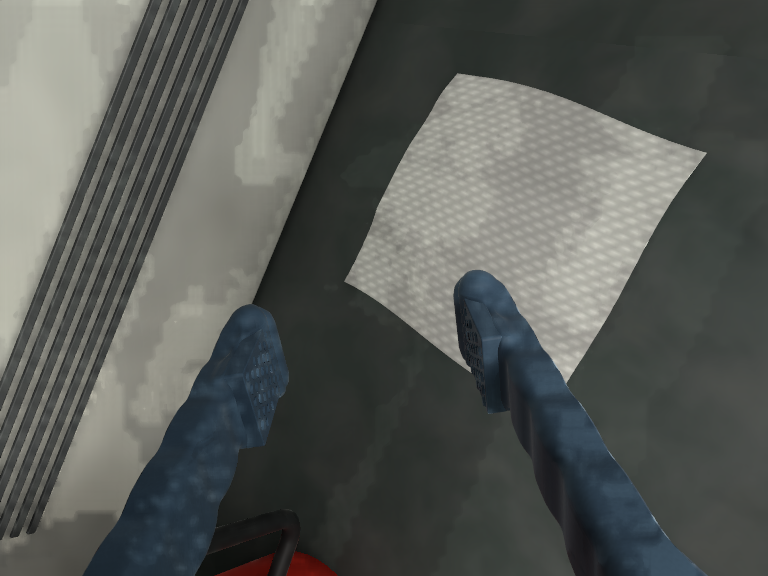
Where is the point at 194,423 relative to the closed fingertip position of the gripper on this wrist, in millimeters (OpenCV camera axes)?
(-40, 17, -53)

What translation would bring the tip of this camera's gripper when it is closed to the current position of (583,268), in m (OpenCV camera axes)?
(0.112, -0.026, 0.098)

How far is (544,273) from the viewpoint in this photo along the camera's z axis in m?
0.28

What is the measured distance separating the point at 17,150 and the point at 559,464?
26.6 centimetres

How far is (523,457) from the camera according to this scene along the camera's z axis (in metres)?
0.27

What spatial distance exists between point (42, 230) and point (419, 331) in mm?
211

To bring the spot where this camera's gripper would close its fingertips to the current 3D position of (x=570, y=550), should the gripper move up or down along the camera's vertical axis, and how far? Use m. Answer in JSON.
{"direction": "down", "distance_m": 0.033}

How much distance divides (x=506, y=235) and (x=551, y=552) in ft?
0.56

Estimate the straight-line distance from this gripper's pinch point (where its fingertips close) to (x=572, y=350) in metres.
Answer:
0.14

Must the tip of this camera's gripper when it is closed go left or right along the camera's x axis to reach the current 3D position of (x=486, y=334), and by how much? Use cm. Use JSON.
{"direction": "right", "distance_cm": 3.3}

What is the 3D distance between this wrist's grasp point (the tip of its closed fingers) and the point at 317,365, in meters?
0.18

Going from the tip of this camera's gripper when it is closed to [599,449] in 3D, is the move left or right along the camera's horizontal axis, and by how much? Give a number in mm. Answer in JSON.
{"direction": "right", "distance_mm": 46}

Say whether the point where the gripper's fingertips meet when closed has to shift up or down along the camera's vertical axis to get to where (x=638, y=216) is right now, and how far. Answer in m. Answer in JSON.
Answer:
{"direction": "up", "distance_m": 0.052}

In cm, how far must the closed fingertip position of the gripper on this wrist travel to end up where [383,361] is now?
15.4

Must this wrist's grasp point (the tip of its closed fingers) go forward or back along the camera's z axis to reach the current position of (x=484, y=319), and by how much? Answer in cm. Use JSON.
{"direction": "back", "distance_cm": 3.0}

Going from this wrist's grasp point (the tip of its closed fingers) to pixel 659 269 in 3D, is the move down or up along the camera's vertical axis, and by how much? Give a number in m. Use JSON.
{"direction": "up", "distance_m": 0.025}

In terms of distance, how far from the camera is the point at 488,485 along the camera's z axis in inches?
11.01

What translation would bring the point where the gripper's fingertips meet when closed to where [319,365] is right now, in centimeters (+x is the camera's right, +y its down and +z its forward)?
(-3.9, 3.8, 17.5)

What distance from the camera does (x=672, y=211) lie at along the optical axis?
25.8 cm

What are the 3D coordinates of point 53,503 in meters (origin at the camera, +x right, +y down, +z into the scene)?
(-0.206, 0.134, 0.318)
